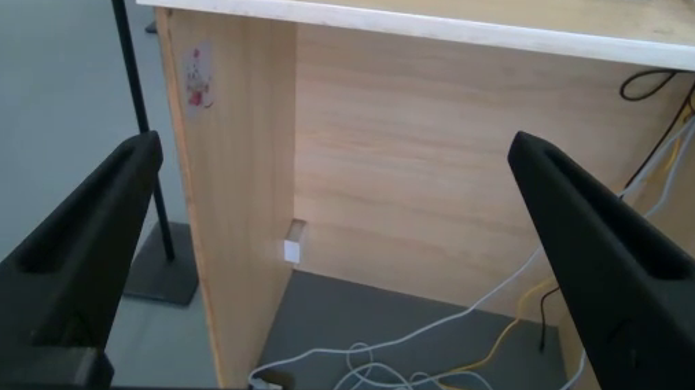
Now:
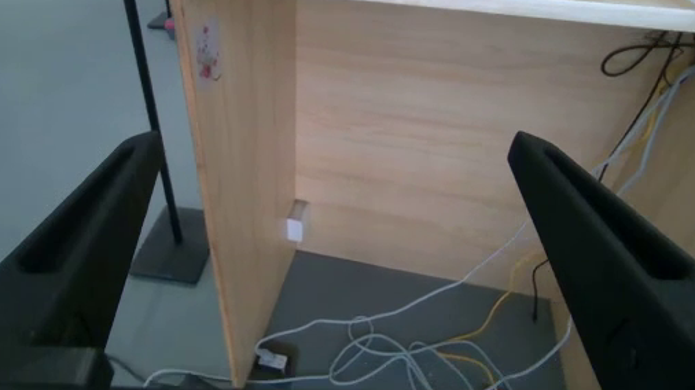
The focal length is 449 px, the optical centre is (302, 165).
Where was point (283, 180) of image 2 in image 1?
[281, 202]
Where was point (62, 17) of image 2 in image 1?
[59, 19]
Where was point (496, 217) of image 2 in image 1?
[504, 243]
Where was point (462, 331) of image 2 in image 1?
[466, 361]
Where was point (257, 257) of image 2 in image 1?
[252, 284]
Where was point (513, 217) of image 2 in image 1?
[521, 243]
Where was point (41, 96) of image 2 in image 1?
[35, 102]
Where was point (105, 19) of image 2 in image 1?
[102, 23]
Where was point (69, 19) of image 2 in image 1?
[66, 22]
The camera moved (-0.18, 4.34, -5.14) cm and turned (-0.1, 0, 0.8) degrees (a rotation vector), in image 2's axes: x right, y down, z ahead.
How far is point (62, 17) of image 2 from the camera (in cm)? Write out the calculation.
Same point in image 1: (59, 19)
Lens distortion: small
With the camera's turn undone = (59, 19) rotated by (0.1, 0, -0.8) degrees = (57, 22)
Shift in x = 57 - 62 = -5 px, too small to triangulate
Depth by eye ≈ 261.2 cm
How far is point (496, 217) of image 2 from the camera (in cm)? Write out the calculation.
Same point in image 1: (504, 243)
Lens distortion: small
With the camera's turn undone = (504, 243) rotated by (0.1, 0, -0.8) degrees = (505, 239)
Shift in y = 239 - 217 = 22 px
Pixels from centre = 239 - 165 = 74 px
Depth = (focal length * move down - pixels from centre * move ahead) / shift = (449 * 4.34 - 74 * (-5.14)) / 22 = (1948.66 - (-380.36)) / 22 = 2329.02 / 22 = 105.9 cm
